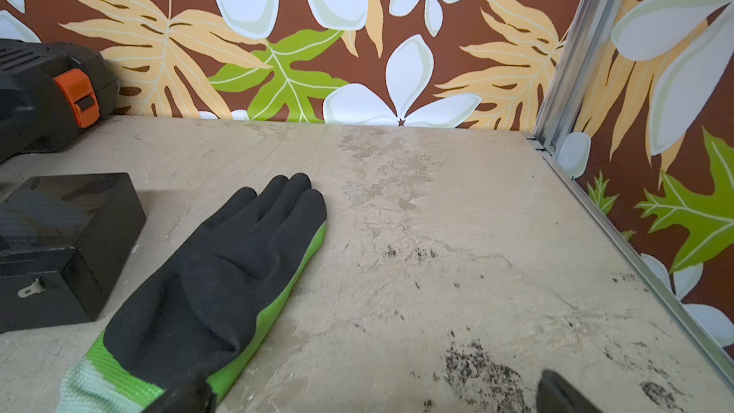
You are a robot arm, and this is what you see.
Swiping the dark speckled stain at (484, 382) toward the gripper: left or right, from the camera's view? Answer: left
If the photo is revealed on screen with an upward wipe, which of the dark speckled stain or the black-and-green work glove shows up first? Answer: the dark speckled stain
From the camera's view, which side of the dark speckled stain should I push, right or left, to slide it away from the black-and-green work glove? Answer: left
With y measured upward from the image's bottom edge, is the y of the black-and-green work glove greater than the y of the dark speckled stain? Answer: yes
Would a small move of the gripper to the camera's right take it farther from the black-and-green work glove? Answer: yes
